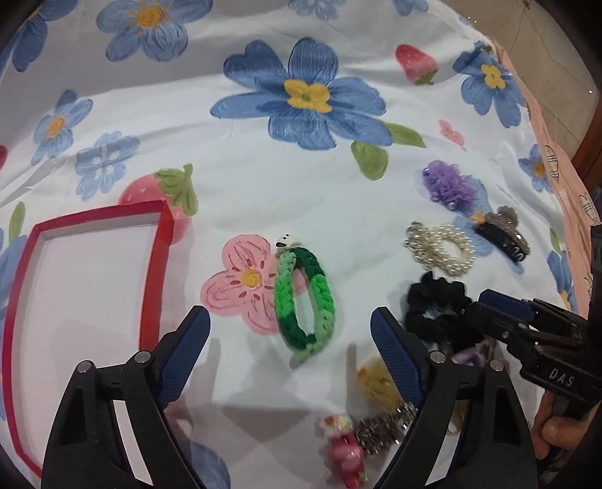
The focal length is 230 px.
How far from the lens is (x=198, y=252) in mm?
182

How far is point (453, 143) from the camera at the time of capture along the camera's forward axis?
0.342 metres

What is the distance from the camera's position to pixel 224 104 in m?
0.275

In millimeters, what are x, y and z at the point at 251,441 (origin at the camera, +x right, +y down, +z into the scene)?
(-25, 125, 110)

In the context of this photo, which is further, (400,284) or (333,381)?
(400,284)

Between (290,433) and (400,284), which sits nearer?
(290,433)

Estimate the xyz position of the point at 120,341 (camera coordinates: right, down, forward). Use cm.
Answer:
(-13.2, 7.3, 13.4)

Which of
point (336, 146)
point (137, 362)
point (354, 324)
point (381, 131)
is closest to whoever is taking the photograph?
point (137, 362)

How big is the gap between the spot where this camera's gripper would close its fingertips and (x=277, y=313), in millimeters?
25

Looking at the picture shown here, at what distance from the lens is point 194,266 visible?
0.174 meters

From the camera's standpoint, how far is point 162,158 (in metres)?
0.225

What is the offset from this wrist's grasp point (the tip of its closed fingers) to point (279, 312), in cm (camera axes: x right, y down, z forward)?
(-0.7, 0.8, 1.9)

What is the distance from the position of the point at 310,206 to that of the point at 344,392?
0.156 m

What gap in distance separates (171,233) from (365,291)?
0.560ft

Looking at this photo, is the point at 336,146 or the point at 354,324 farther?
the point at 336,146

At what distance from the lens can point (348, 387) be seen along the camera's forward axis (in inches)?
5.29

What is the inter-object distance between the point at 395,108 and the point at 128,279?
473 mm

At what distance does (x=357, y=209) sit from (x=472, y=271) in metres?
0.143

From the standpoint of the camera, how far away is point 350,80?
0.334 m

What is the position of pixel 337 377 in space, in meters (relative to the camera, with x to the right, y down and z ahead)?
(0.032, 0.088, 0.138)

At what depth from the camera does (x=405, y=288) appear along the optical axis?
174 millimetres

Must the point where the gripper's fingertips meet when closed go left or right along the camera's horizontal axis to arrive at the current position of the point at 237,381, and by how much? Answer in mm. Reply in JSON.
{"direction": "left", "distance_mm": 34}

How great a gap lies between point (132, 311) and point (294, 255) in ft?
0.455

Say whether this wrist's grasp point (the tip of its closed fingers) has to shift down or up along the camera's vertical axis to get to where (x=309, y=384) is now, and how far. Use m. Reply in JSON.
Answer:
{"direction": "down", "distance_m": 0.056}

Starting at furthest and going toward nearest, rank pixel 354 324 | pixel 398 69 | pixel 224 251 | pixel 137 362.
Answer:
pixel 398 69, pixel 224 251, pixel 354 324, pixel 137 362

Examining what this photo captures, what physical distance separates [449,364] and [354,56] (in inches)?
18.90

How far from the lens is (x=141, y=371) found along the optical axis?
60mm
